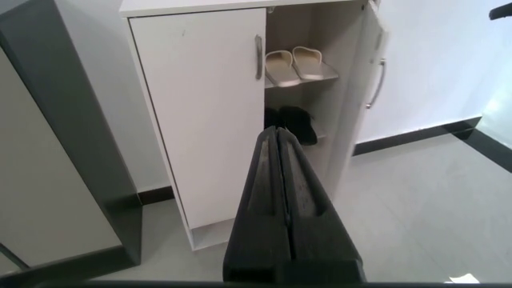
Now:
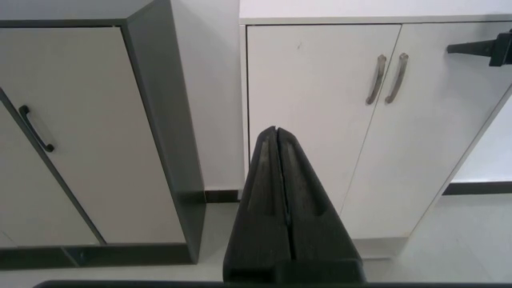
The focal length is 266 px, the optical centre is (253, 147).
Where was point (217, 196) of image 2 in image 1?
[152, 196]
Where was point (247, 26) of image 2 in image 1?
[129, 18]
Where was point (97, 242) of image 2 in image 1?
[17, 269]
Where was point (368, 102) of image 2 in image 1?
[257, 78]
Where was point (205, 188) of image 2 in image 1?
[137, 190]
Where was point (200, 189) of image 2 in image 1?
[132, 192]
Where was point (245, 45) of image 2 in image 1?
[130, 37]
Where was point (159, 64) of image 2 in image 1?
[51, 66]
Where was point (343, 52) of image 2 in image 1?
[223, 36]
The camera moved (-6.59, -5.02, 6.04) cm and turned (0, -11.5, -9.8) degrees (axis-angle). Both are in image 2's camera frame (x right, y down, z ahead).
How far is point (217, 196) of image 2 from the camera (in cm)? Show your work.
In image 1: (152, 196)
Lens distortion: small
Without the rotation = (152, 196) rotated by (0, 11.5, 9.8) degrees = (203, 181)
Disparity in y = 181 - 196 = -15 px
Pixels from centre = 181 - 147 = 34 px
Depth = (focal length * move down - pixels from centre * move ahead) / disparity = (266 * (-5.02) - 34 * 6.04) / (-15) = (-1335.32 - 205.36) / (-15) = -1540.68 / (-15) = 102.7 cm
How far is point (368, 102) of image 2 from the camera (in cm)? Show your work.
In image 1: (257, 78)
Lens distortion: small
Without the rotation = (257, 78) rotated by (0, 11.5, 9.8) degrees = (323, 82)
Disparity in x = 323 - 368 = -45 px
Pixels from centre = 323 - 253 = 70 px
Depth = (focal length * move right - pixels from centre * move ahead) / disparity = (266 * (-6.59) - 70 * 6.04) / (-45) = (-1752.94 - 422.8) / (-45) = -2175.74 / (-45) = 48.3 cm
